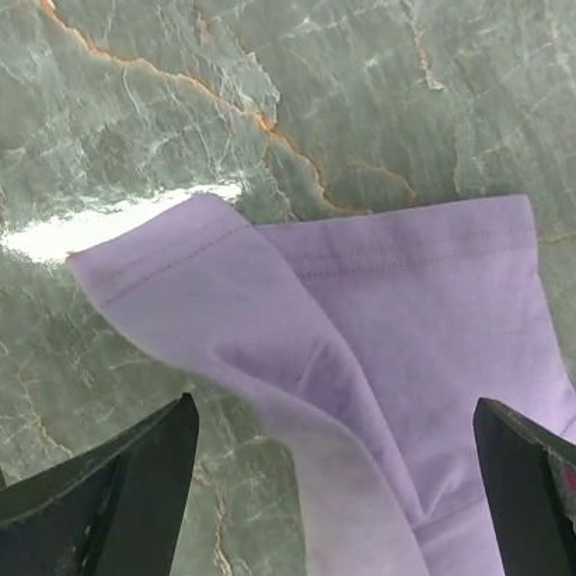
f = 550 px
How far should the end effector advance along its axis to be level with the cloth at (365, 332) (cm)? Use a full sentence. In the pointing direction, the distance still to close between the jaws and the cloth at (365, 332) is 5.7 cm.
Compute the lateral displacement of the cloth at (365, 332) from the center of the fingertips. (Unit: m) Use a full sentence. I need to move sideways to line up with the cloth at (365, 332), and the move is 0.011 m right.
